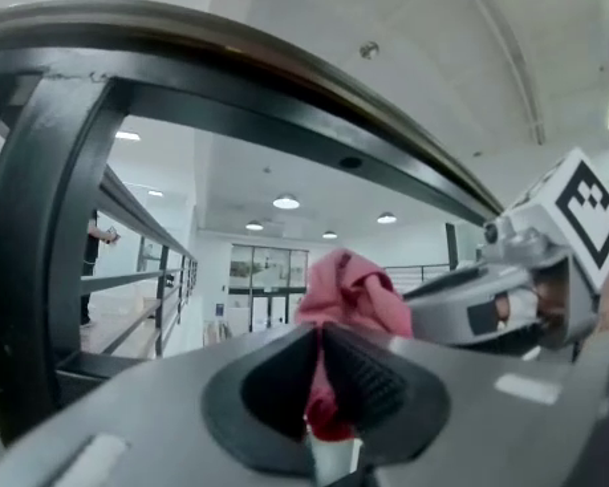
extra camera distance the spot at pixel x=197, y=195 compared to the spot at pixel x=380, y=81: 1.57 m
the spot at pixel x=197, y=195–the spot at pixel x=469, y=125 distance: 4.82 m
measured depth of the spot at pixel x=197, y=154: 2.05 m
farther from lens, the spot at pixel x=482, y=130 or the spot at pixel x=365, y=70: the spot at pixel x=482, y=130
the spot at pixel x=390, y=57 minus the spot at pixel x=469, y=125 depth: -0.77 m
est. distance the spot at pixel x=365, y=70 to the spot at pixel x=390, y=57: 0.32 m
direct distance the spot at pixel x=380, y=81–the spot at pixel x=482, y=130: 2.12 m
